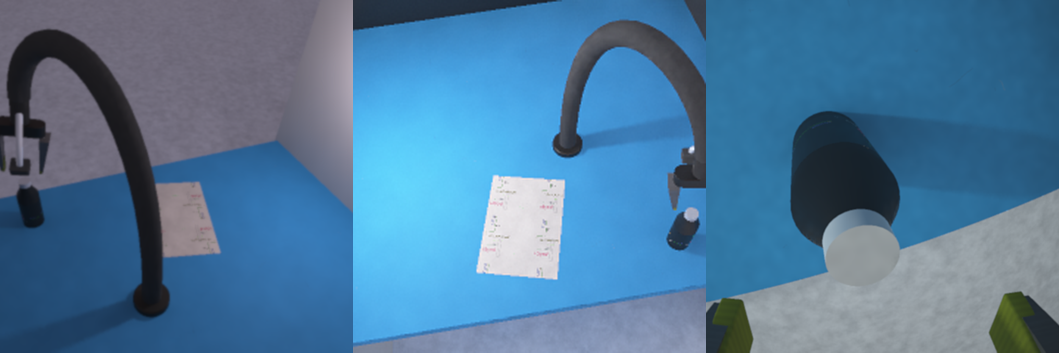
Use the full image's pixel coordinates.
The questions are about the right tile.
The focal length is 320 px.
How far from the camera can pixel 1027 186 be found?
333mm

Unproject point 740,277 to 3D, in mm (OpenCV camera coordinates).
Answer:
(-139, 102, 290)

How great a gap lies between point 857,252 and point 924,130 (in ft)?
0.58

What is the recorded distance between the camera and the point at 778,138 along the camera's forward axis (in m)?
0.25

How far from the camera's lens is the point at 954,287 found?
1285 millimetres

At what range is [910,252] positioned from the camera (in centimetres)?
115.0

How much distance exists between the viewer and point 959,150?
29.5 centimetres

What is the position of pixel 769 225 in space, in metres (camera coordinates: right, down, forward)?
(-0.101, 0.044, 0.277)

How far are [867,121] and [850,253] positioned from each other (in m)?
0.16

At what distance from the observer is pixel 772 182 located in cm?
26.3

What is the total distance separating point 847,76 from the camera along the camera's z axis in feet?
0.81

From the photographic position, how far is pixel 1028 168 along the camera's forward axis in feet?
1.06

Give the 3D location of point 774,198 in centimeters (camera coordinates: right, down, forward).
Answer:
(-9.3, 1.9, 26.9)

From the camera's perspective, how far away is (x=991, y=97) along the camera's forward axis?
28.3 cm
